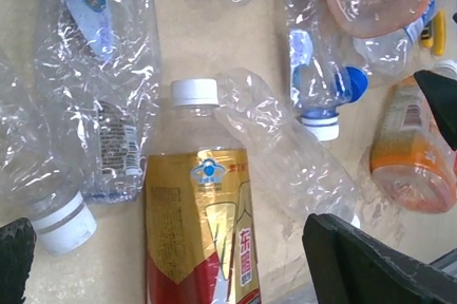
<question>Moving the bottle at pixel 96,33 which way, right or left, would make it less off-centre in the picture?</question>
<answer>Right</answer>
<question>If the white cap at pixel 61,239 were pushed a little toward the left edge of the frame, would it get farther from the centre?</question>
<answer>Yes</answer>
